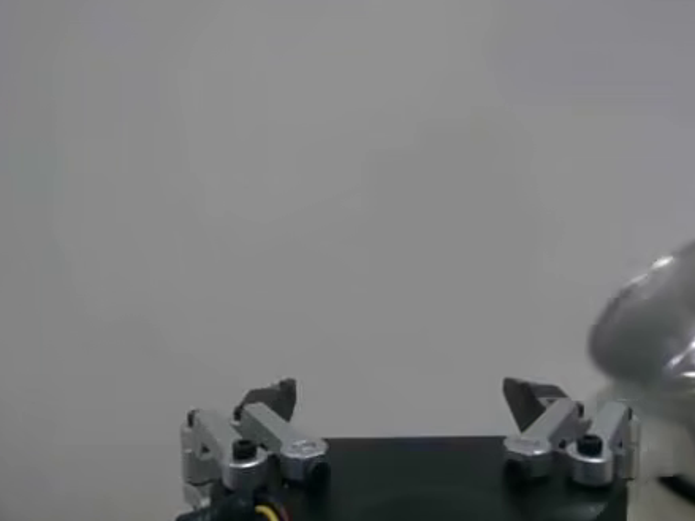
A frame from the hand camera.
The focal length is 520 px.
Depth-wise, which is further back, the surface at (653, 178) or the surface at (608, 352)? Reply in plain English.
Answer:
Of the surface at (653, 178) and the surface at (608, 352), the camera is farther from the surface at (653, 178).
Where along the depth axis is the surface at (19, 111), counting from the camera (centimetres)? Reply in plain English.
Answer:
The camera sees the surface at (19, 111) at a depth of 62.5 centimetres.
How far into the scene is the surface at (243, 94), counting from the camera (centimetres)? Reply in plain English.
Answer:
The distance between the camera and the surface at (243, 94) comes out to 61.3 centimetres.
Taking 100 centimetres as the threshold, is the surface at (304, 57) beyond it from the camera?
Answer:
No.
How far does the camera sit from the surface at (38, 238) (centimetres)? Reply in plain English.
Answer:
The surface at (38, 238) is at a depth of 63.0 centimetres.
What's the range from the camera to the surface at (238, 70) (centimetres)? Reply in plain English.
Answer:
The depth at the surface at (238, 70) is 61.2 centimetres.
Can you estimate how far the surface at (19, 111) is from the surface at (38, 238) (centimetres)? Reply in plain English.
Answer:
The direct distance between the surface at (38, 238) and the surface at (19, 111) works out to 14.9 centimetres.
